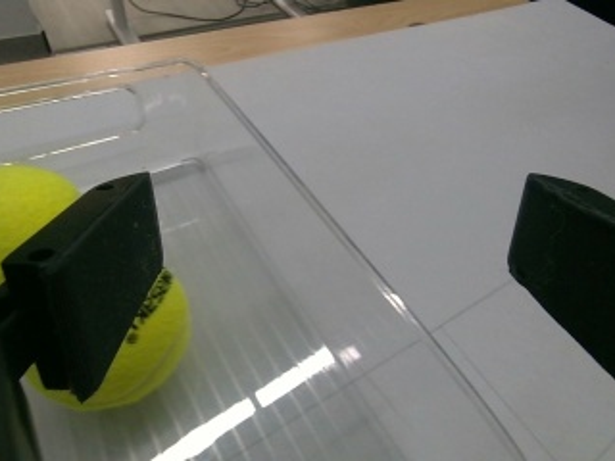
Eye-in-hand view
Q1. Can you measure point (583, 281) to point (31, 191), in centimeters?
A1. I'd say 19.9 cm.

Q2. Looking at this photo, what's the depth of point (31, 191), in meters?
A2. The depth is 0.178 m.

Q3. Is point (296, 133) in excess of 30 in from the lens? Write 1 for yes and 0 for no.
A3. 0

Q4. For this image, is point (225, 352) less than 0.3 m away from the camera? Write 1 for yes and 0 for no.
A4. 1

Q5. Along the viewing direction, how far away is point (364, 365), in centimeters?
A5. It's roughly 21.3 cm from the lens.

